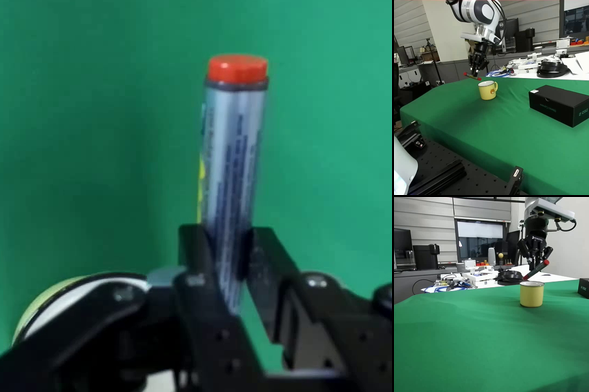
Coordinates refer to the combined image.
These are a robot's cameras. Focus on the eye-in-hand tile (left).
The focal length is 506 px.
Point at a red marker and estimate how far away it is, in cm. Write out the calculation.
Location: (236, 139)
Edge pixels: (200, 179), (254, 186)
Size in the image = √((254 - 200)² + (186 - 179)²) = 54 px
Real size ≈ 1.7 cm
Depth = focal length × real size / size in the image = 506 × 1.7 / 54 = 15.9 cm
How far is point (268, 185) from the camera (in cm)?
34.1
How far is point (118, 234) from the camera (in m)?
0.310
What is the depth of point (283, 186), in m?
0.344
